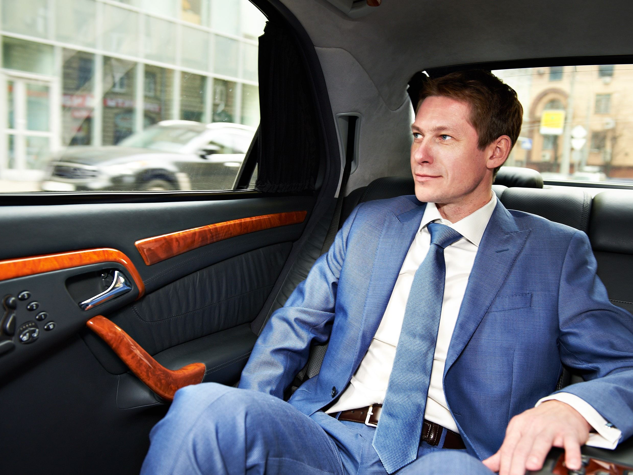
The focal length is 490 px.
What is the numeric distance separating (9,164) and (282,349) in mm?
932

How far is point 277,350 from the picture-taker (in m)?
1.35

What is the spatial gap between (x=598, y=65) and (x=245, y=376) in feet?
6.03

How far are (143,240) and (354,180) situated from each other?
107 centimetres

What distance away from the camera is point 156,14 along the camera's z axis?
1721 mm

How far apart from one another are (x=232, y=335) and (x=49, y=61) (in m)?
1.10

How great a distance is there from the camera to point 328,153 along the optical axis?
221 centimetres

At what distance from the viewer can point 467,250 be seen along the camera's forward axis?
1377mm

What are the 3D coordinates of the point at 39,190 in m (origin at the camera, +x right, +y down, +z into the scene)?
(-0.79, -0.13, 1.41)

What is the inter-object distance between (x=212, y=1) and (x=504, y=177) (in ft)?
4.44

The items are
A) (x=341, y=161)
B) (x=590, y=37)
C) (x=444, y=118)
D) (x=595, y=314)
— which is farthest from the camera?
(x=341, y=161)

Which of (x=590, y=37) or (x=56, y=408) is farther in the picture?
(x=590, y=37)

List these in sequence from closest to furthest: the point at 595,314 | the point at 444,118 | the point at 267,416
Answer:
1. the point at 267,416
2. the point at 595,314
3. the point at 444,118

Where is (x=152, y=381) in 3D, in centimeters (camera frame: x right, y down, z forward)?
(-50, 44, 150)

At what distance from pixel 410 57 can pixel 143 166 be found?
1.25 metres

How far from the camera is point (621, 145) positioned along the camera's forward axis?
7.71 feet

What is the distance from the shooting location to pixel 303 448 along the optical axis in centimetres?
106

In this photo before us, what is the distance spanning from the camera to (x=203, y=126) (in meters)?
1.99

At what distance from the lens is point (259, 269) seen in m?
2.01

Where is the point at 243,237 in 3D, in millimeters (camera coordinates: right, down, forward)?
(-284, 0, 1917)

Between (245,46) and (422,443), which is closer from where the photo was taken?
(422,443)

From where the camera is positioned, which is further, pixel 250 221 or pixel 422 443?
pixel 250 221

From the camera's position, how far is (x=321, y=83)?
2074 millimetres
